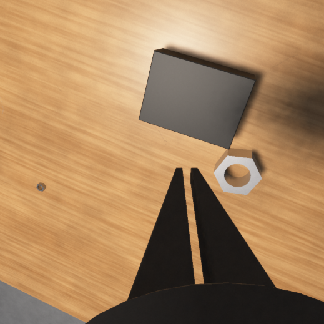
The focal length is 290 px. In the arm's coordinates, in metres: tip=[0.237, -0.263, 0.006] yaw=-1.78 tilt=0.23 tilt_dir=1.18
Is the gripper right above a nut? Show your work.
Nut: pixel (234, 182)
Where the gripper would land: (206, 119)
Error right in the picture ~ 0.029 m
Error up in the picture ~ -0.069 m
Picture right, in the arm's axes = (cos(yaw), sin(yaw)) = (cos(-1.78), sin(-1.78)) = (-0.208, -0.978)
Picture up, in the arm's axes = (-sin(yaw), cos(yaw)) = (0.978, -0.208)
Move = error right * picture right + error up * picture up = 0.029 * (-0.208, -0.978) + (-0.069) * (0.978, -0.208) = (-0.074, -0.014) m
Target = tip + move = (0.237, -0.263) + (-0.074, -0.014) = (0.163, -0.277) m
Distance to move = sqrt((-0.074)**2 + (-0.014)**2) = 0.075 m
Lined up (within 0.02 m)? 0.075 >= 0.02, so no
